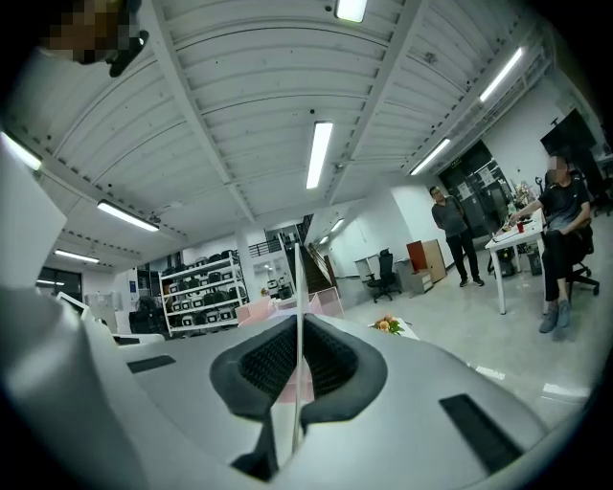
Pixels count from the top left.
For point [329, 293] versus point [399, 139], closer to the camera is point [329, 293].
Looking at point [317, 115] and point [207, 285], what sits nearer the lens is point [317, 115].
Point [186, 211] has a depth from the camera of 2.4 m.
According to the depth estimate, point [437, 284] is 2.3 m from the camera.
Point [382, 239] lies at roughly 3.7 m from the camera.
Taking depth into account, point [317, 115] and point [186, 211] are 2.9 m apart.
